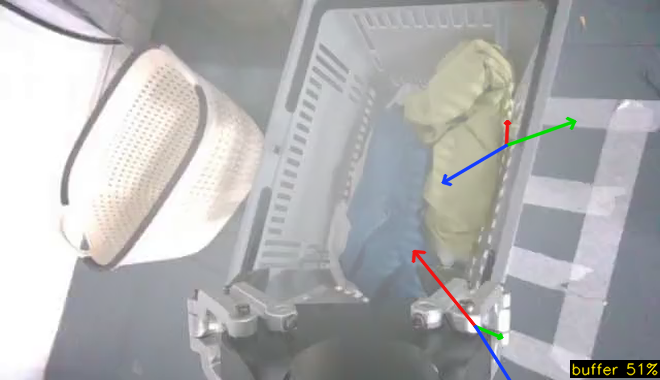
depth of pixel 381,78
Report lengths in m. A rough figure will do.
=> 0.69m
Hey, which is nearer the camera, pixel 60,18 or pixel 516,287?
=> Pixel 516,287
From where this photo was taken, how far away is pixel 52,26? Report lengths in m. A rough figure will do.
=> 0.69m
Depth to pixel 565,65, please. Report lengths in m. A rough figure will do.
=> 0.61m
